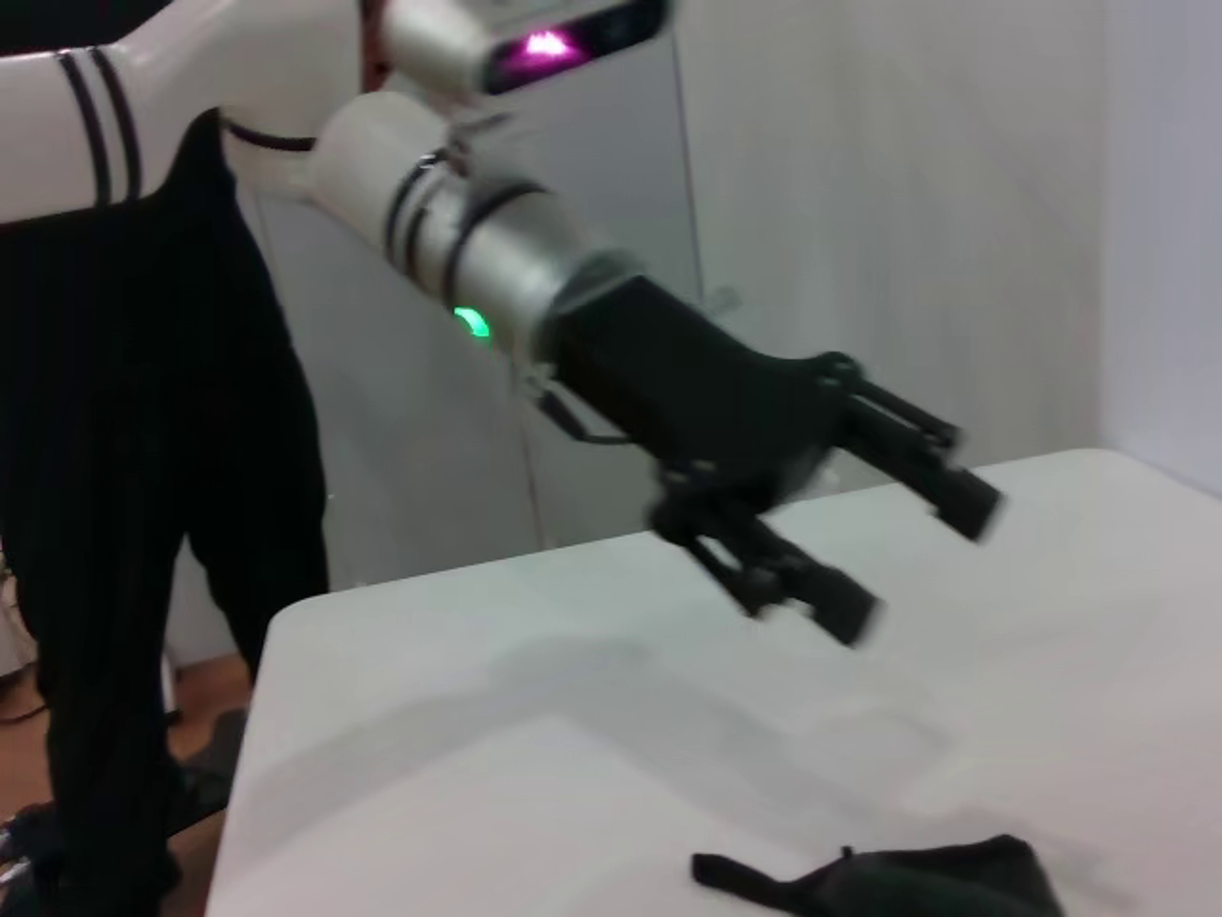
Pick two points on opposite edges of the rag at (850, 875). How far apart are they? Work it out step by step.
Physical size ≈ 12.8 cm
Edge pixels: (692, 875), (1047, 875)
Size in pixels = 1047 - 692 = 355 px
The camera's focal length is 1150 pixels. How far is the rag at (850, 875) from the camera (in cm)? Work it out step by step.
Depth = focal length * physical size / size in pixels = 1150 * 12.8 / 355 = 41.5 cm
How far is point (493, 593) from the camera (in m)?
0.704
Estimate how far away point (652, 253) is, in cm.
194.7
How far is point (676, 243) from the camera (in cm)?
194.7
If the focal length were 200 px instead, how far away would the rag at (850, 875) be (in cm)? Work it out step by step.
Depth = focal length * physical size / size in pixels = 200 * 12.8 / 355 = 7.2 cm
